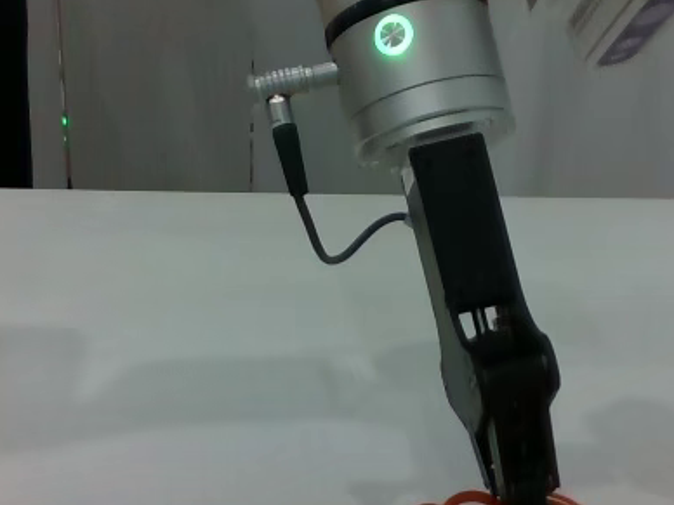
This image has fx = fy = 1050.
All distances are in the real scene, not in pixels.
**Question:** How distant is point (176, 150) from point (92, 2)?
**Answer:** 29.1 cm.

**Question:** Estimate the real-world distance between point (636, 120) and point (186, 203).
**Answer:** 52.3 cm.

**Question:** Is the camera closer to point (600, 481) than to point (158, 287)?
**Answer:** Yes.

